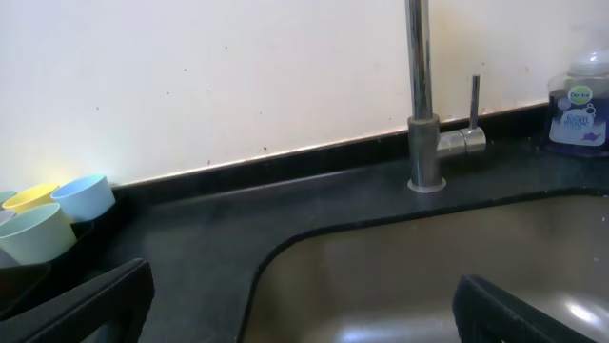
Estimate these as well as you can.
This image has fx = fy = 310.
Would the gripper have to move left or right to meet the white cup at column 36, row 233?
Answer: Left.
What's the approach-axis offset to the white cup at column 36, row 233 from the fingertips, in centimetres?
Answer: ~22.7 centimetres.
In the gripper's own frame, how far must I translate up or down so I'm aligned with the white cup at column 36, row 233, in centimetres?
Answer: Down by 17.0 centimetres.
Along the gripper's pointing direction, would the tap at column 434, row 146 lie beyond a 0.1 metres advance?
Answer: Yes.
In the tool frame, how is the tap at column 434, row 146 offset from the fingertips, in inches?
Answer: Right by 5.9 inches, down by 2.7 inches and forward by 10.8 inches.
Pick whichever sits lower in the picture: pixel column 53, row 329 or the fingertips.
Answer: Pixel column 53, row 329.
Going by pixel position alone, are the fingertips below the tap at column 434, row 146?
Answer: Yes.
